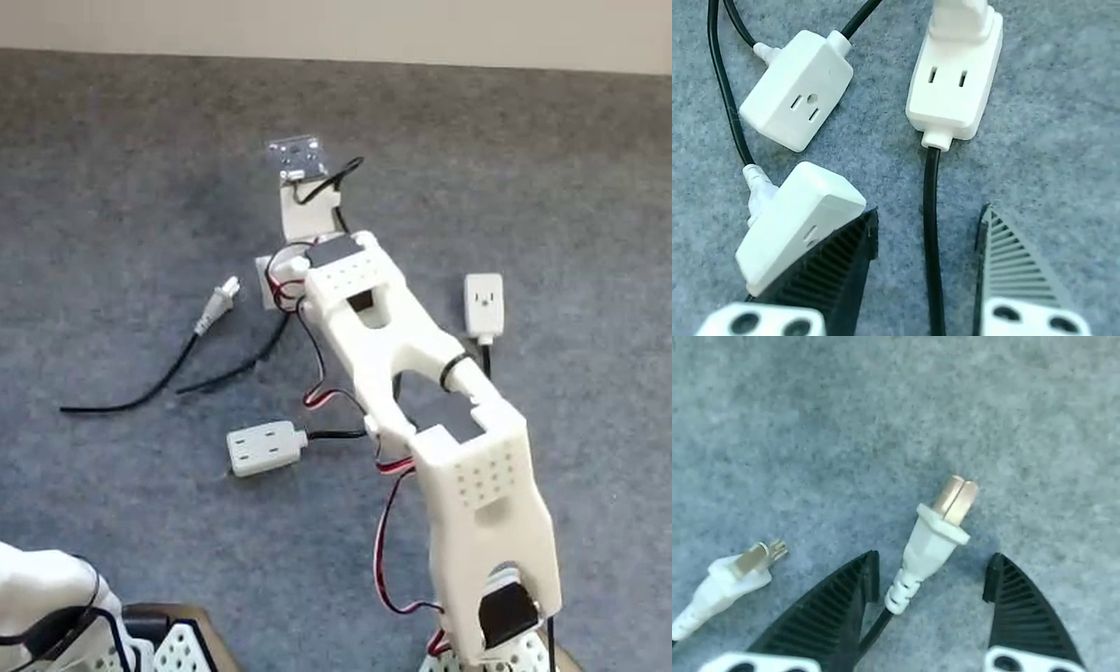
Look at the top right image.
est. length of the three-hole socket at (799, 92): 6 cm
3D distance between the three-hole socket at (799, 92) and the two-slot socket at (955, 78): 7 cm
the three-hole socket at (799, 92) camera range: 15 cm
